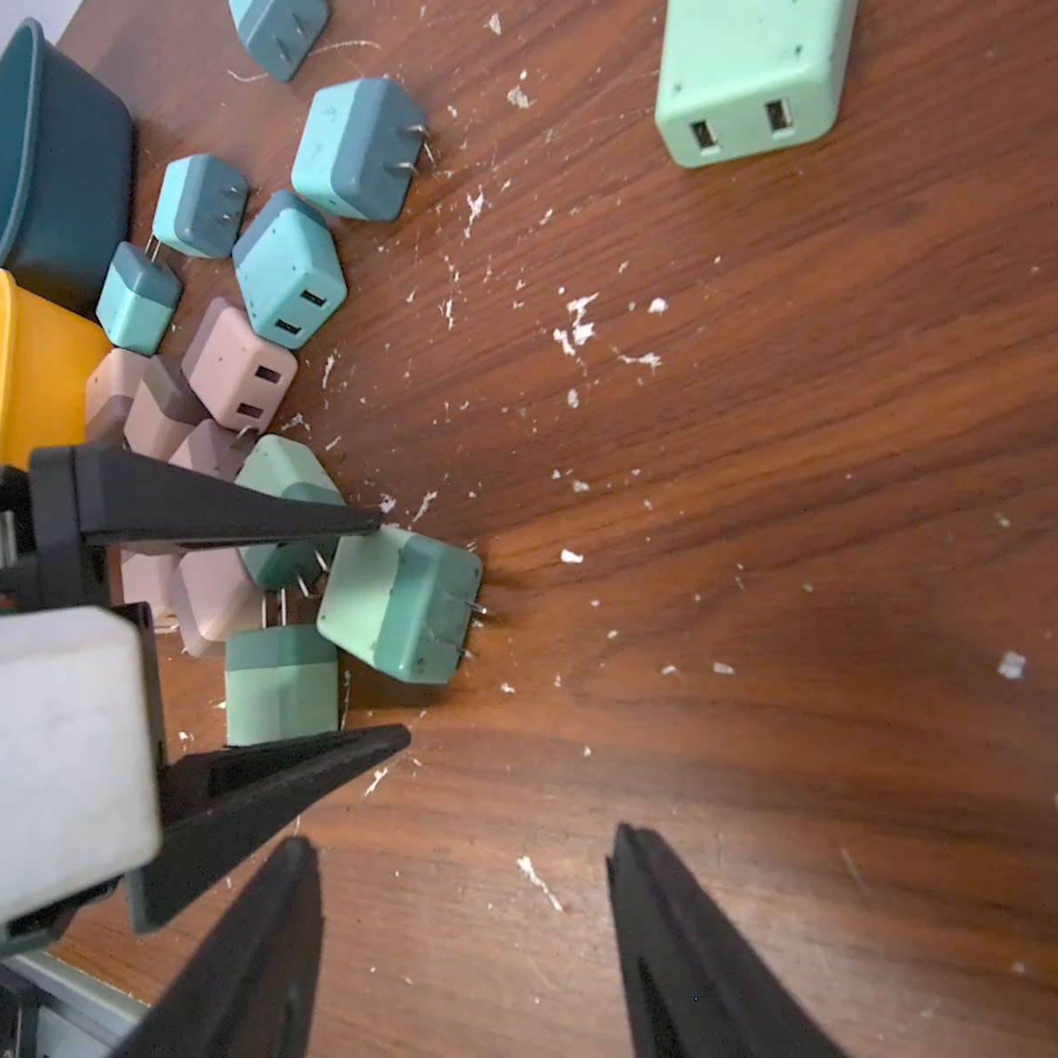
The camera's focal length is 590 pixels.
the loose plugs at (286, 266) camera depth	25.1 centimeters
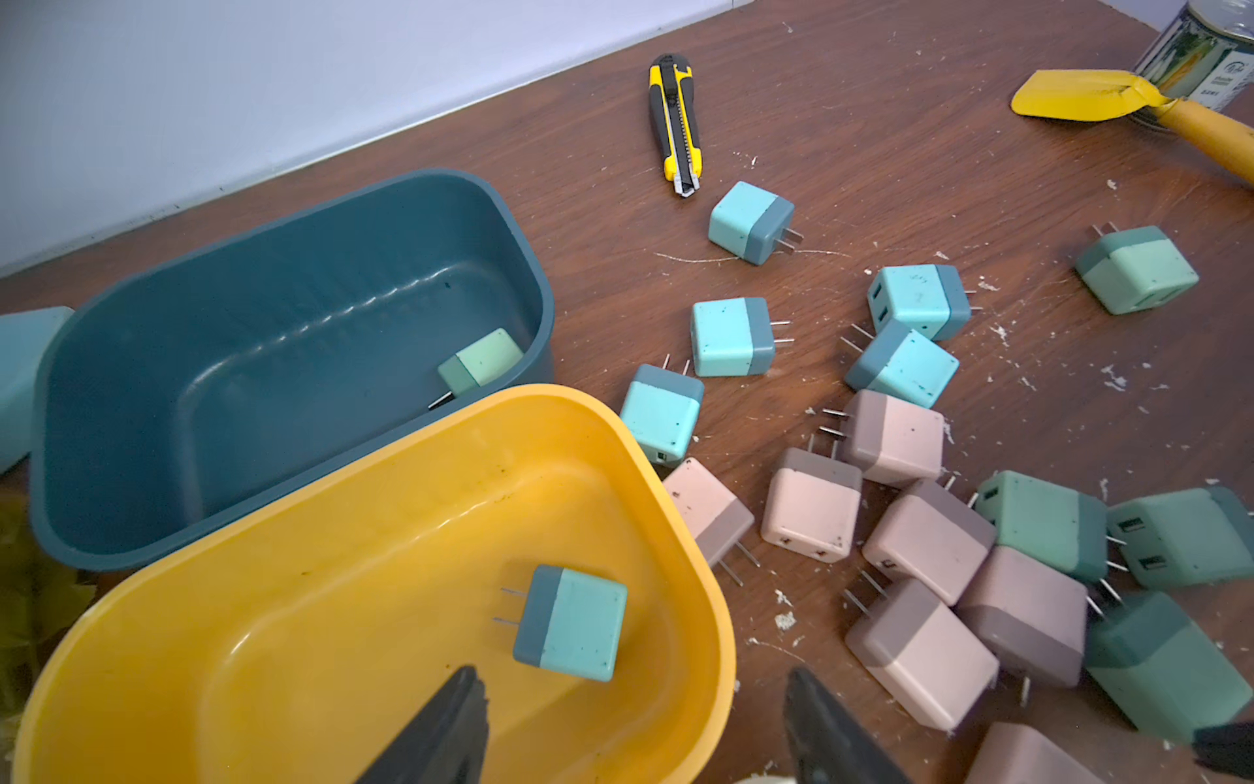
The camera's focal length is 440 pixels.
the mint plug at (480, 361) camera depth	25.7 centimeters
